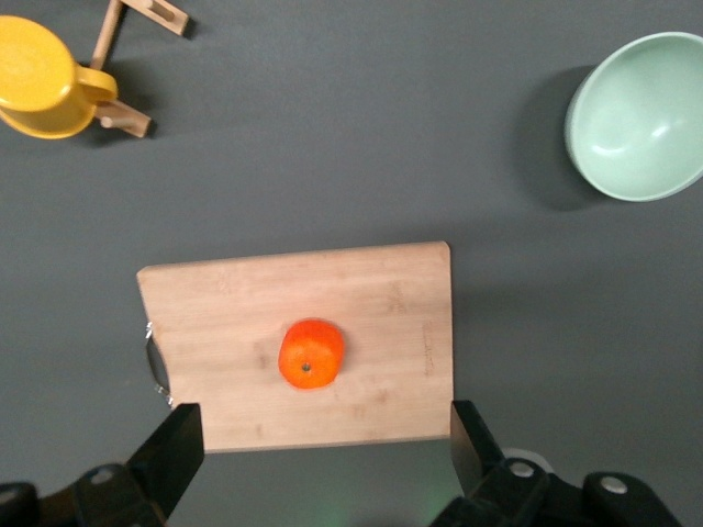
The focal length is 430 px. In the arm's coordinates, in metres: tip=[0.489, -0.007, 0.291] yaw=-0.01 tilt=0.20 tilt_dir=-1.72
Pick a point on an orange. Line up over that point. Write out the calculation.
Orange: pixel (311, 356)
Going straight down, the gripper lands at: (352, 248)
Error right in the picture ≈ -0.040 m
Error up in the picture ≈ -0.094 m
Picture right, in the arm's axes = (cos(yaw), sin(yaw)) = (cos(-0.01), sin(-0.01)) = (1.000, -0.010)
Picture up, in the arm's axes = (-sin(yaw), cos(yaw)) = (0.010, 1.000)
Move = error right × picture right + error up × picture up = -0.040 × (1.000, -0.010) + (-0.094) × (0.010, 1.000) = (-0.041, -0.094) m
New position = tip + move = (0.489, -0.007) + (-0.041, -0.094) = (0.448, -0.101) m
Length of the move = √((-0.041)² + (-0.094)²) = 0.103 m
Already lined up (within 0.02 m)? 0.103 ≥ 0.02, so no
